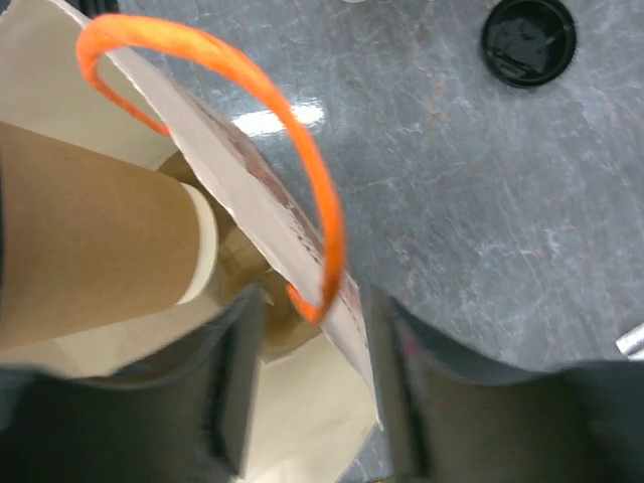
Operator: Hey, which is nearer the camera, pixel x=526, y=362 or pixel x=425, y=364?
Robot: pixel x=425, y=364
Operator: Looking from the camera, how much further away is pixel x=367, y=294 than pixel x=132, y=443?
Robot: 35.8 centimeters
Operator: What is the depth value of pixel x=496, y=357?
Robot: 41.2 centimeters
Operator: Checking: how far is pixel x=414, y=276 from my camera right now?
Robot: 41.0 centimeters
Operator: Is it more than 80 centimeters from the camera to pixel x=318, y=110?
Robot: nope
